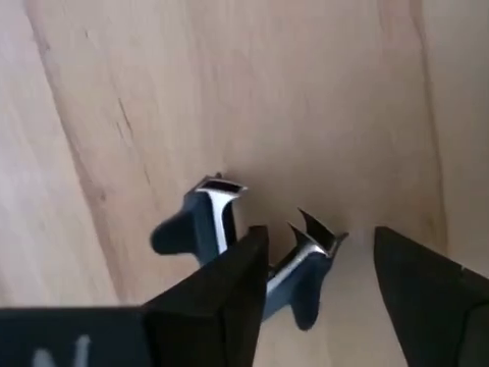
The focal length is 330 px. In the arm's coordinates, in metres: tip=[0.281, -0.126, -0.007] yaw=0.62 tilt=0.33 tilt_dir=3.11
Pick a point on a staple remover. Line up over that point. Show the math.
Staple remover: pixel (307, 270)
Where the gripper would land: (324, 244)
Offset right in the image: about -0.003 m
Offset up in the image: about -0.006 m
Image right, in the arm's axes = (cos(yaw), sin(yaw)) = (cos(0.62), sin(0.62)) = (0.814, 0.581)
Image up, in the arm's axes = (-sin(yaw), cos(yaw)) = (-0.581, 0.814)
Move = offset right * image right + offset up * image up = -0.003 * (0.814, 0.581) + (-0.006) * (-0.581, 0.814) = (0.001, -0.007) m
Goal = tip + move = (0.281, -0.126) + (0.001, -0.007) = (0.282, -0.133) m
Distance to move = sqrt(0.001^2 + (-0.007)^2) = 0.007 m
Lined up before moving (within 0.02 m)? 0.007 < 0.02, so yes
